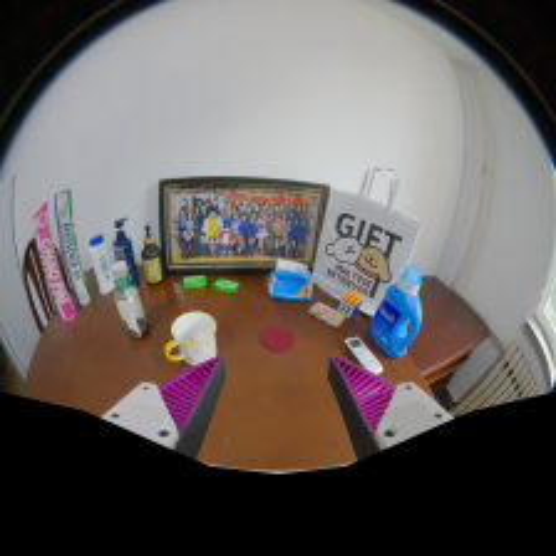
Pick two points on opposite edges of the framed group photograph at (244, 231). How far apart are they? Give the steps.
Real span: about 31.7 cm
Edge pixels: (244, 179), (244, 269)
Span in the image = 269 - 179 = 90 px
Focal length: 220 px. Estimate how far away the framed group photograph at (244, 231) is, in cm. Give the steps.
Depth = focal length * real span / span in the image = 220 * 31.7 / 90 = 77.5 cm
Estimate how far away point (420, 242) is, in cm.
103.7
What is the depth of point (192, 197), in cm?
65.7
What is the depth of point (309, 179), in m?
0.76
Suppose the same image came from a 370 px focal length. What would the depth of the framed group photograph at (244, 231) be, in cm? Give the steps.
Depth = focal length * real span / span in the image = 370 * 31.7 / 90 = 130.3 cm
